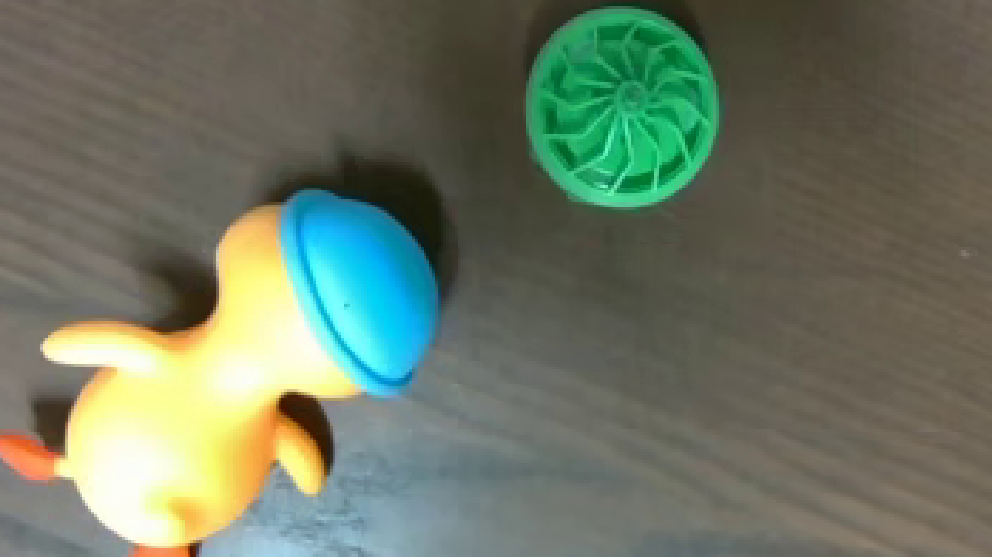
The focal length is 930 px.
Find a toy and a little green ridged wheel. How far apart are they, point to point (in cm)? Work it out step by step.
Toy: at (319, 328), depth ≈ 21.3 cm
Little green ridged wheel: at (623, 95), depth ≈ 23.8 cm
Gap across the image ≈ 9.4 cm
Depth gap = 23.8 − 21.3 = 2.5 cm
Distance = √(gap across the image² + depth gap²) = √(9.4² + 2.5²) = 9.7 cm
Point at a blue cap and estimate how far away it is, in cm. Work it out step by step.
Location: (362, 279)
Edge pixels: (317, 190), (411, 378)
Apparent size = √((411 − 317)² + (378 − 190)²) = 210 px
True size ≈ 5.0 cm
Depth = focal length × true size / apparent size = 930 × 5.0 / 210 = 22.1 cm
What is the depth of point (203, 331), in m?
0.227
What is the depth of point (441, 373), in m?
0.268
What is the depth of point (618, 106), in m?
0.238
